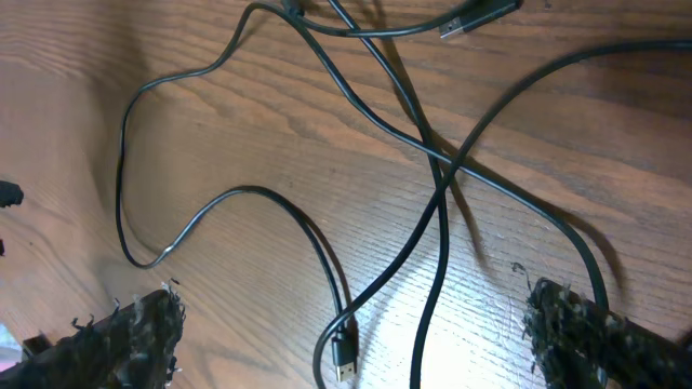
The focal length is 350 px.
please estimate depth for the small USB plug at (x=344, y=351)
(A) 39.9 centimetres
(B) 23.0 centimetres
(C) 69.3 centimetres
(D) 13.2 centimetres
B
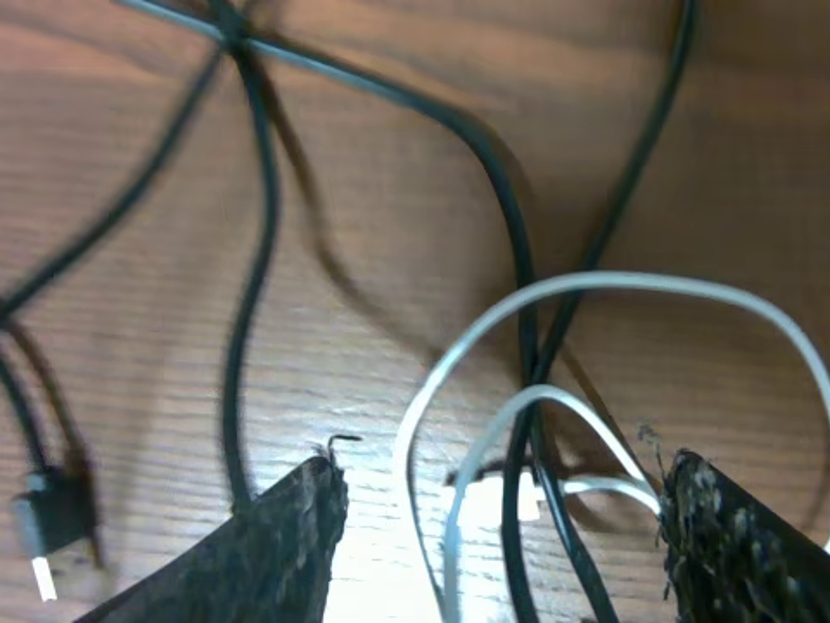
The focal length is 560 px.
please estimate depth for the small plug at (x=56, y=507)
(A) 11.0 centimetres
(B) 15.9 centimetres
B
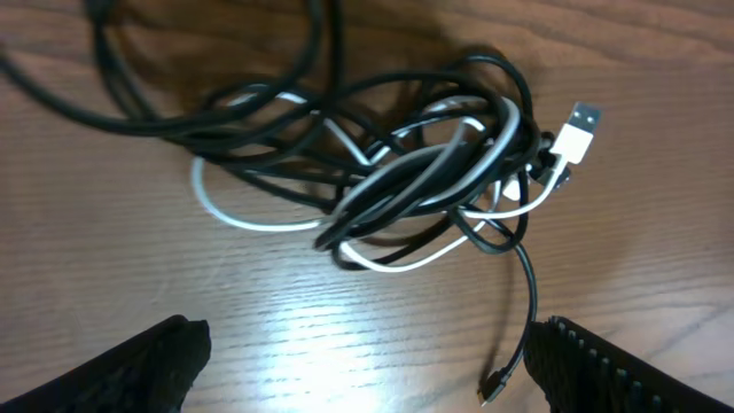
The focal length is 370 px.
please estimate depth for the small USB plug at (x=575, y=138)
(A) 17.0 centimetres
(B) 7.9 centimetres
A
